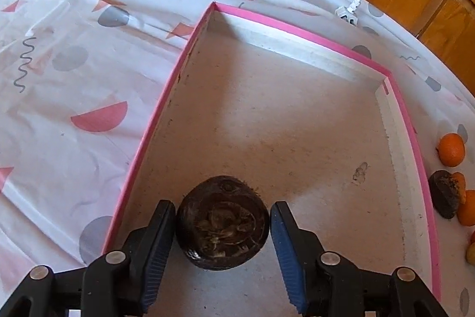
the pink-edged white tray depth value (cm) ... 19
the dark round fruit at (222,219) grasp width (cm) ... 4
depth of the dark round fruit at (222,219) (cm) ... 11
